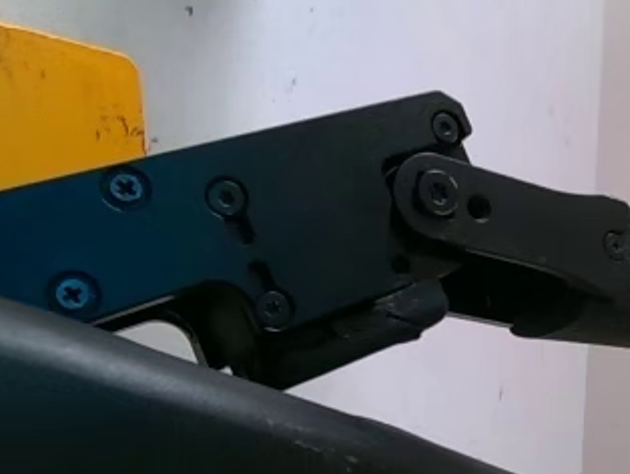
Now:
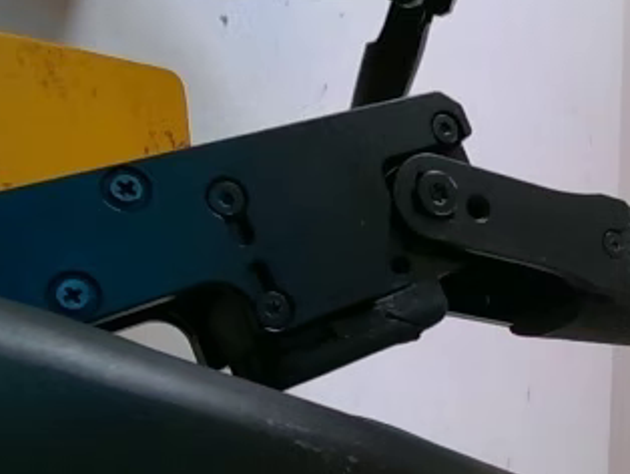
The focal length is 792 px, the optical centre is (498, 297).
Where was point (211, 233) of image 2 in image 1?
on the gripper
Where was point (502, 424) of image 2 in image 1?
[473, 425]
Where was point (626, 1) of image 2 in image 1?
[608, 6]
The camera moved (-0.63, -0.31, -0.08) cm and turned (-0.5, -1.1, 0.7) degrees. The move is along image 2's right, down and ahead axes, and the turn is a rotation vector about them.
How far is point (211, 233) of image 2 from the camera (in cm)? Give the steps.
Same point in image 1: it moves with the camera, so can't triangulate
Estimated depth ≈ 7.8 cm
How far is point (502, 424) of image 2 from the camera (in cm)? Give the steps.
Same point in image 1: (473, 425)
Lens distortion: small
Corrected for the turn = (473, 425) rotated by (0.5, 1.1, -0.7) degrees = (490, 418)
Disparity in x = 490 − 502 = -12 px
Pixels from centre = 490 − 498 = -8 px
Depth = (focal length × move right − pixels from centre × move ahead) / disparity = (792 × (-0.63) − (-8) × (-0.08)) / (-12) = (-498.96 − 0.64) / (-12) = -499.6 / (-12) = 41.6 cm
